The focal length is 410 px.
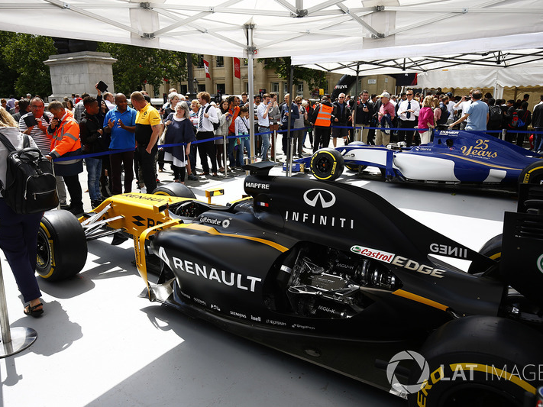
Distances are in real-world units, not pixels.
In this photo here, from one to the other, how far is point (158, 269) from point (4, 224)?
53.2 inches

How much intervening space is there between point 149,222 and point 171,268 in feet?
3.82

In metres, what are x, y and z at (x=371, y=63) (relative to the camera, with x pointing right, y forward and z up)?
(3.42, 14.22, 4.78)

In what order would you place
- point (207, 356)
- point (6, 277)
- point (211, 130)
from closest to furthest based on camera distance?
1. point (207, 356)
2. point (6, 277)
3. point (211, 130)

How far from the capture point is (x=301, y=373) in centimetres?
299

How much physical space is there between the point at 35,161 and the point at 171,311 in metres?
1.76

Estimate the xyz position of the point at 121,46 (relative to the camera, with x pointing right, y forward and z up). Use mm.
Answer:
(-12146, 33324, 12636)

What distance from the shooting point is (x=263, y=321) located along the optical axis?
3.07 metres

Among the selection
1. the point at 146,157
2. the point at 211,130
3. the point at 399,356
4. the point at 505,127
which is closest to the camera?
the point at 399,356

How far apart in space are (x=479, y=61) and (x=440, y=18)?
10.00m

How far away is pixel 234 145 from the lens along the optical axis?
35.3 ft

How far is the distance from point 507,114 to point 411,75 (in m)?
7.52

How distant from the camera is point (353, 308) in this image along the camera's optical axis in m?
2.88

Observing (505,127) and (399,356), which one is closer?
(399,356)

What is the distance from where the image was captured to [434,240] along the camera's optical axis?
2895mm

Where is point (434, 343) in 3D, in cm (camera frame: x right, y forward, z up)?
(85, 217, -73)

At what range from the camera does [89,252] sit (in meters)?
5.33

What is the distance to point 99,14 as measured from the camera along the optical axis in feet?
18.3

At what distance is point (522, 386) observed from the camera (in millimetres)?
1880

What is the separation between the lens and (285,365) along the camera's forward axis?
3.09 m

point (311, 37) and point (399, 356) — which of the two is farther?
point (311, 37)

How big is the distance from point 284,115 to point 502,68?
8.18m

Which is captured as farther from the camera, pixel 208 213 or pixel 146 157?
pixel 146 157
